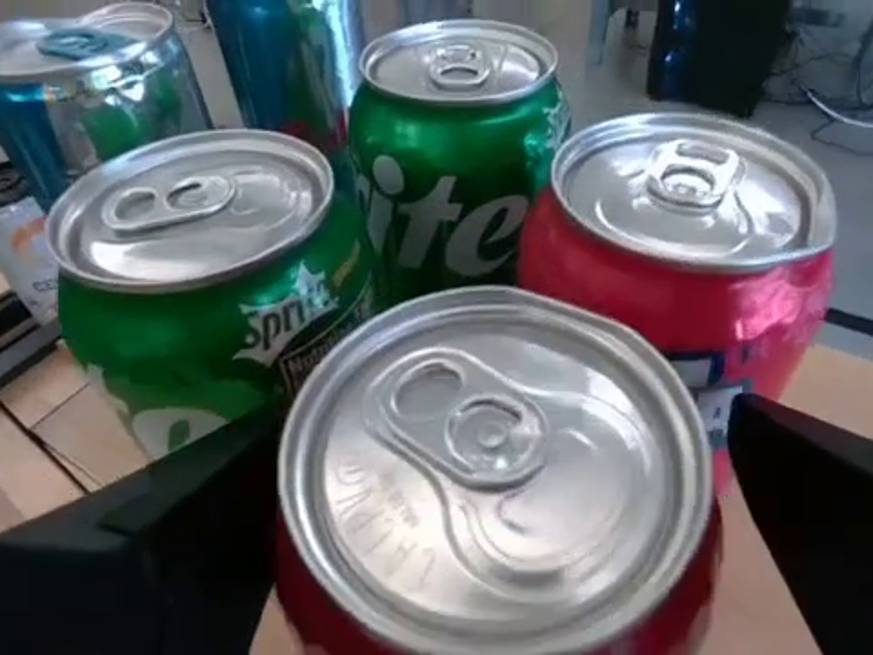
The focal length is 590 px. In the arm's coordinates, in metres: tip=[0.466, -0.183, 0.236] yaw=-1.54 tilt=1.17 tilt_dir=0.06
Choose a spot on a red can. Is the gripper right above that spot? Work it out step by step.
Red can: at (493, 437)
Going straight down, the gripper lands at: (525, 427)
Offset right in the picture: about -0.006 m
Offset up in the picture: about -0.022 m
Picture right, in the arm's axes = (cos(yaw), sin(yaw)) = (cos(-1.54), sin(-1.54)) = (0.031, -1.000)
Picture up, in the arm's axes = (-sin(yaw), cos(yaw)) = (1.000, 0.031)
Move = offset right * picture right + offset up * picture up = -0.006 * (0.031, -1.000) + (-0.022) * (1.000, 0.031) = (-0.022, 0.005) m
Goal = tip + move = (0.466, -0.183) + (-0.022, 0.005) = (0.444, -0.178) m
Length of the move = sqrt((-0.022)^2 + 0.005^2) = 0.023 m
Lined up (within 0.02 m)? 0.023 >= 0.02, so no
